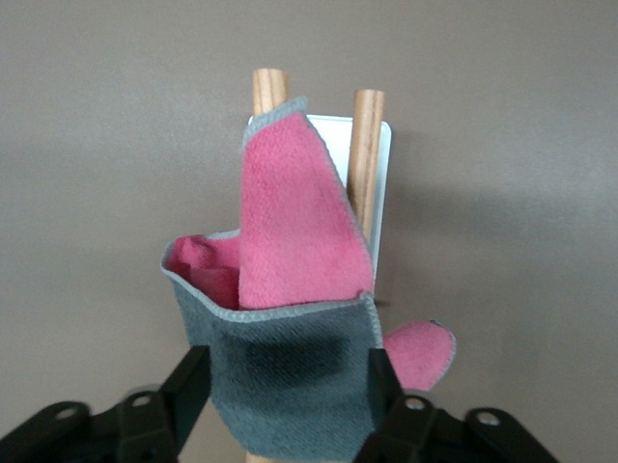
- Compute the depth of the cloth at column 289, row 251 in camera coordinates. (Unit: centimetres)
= 16.7
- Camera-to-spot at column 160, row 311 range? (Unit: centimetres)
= 31.3
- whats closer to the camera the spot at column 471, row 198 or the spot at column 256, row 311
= spot at column 256, row 311
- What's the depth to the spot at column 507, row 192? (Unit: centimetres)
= 28.9
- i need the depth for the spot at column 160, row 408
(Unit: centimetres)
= 11.1
